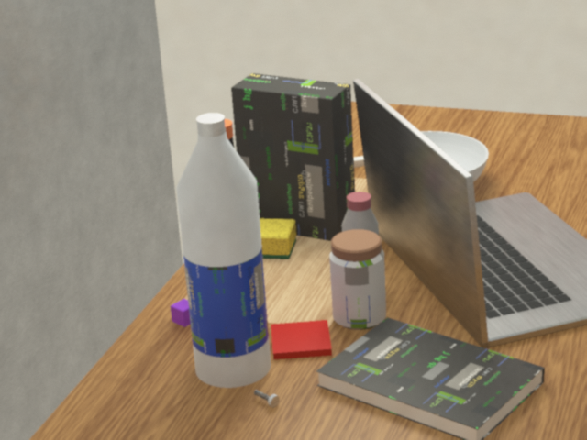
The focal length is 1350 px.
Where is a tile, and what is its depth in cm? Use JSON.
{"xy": [301, 339], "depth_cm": 160.6}
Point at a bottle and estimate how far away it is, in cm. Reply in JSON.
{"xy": [223, 260], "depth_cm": 146.8}
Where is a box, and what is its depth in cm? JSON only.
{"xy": [297, 148], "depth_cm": 181.8}
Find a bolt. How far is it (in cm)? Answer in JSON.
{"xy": [271, 399], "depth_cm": 148.9}
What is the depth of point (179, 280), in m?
1.779
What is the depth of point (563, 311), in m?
1.624
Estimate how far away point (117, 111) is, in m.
2.301
